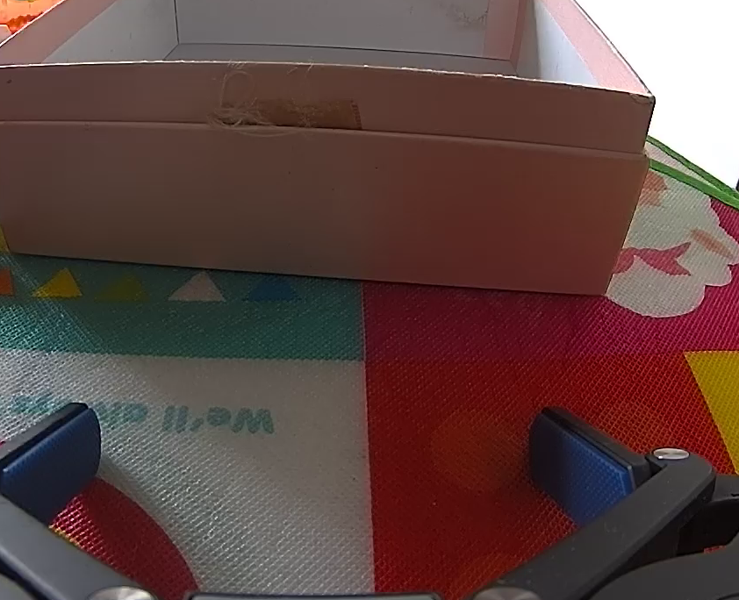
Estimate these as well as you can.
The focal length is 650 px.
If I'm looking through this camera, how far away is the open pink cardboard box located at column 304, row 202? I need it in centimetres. 18 cm
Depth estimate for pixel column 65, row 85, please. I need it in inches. 6 in
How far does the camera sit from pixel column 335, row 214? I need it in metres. 0.18 m
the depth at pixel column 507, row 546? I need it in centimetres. 13 cm
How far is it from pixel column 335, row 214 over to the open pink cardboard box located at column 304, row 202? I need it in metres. 0.01 m
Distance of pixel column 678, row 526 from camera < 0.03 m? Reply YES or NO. NO
